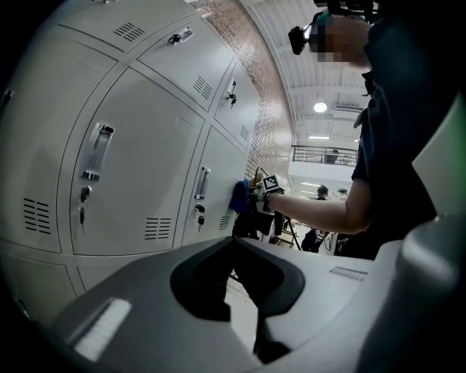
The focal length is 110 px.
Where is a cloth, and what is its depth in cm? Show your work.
Position in the image: (239, 195)
Opposite edges: (236, 212), (245, 179)
Size in the image = √((245 − 236)² + (212 − 179)²) = 34 px
True size ≈ 16.4 cm
Distance from the camera = focal length × true size / size in the image = 110 × 16.4 / 34 = 53.1 cm
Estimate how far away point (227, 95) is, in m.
0.38
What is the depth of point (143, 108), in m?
0.17
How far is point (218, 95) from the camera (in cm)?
34.4
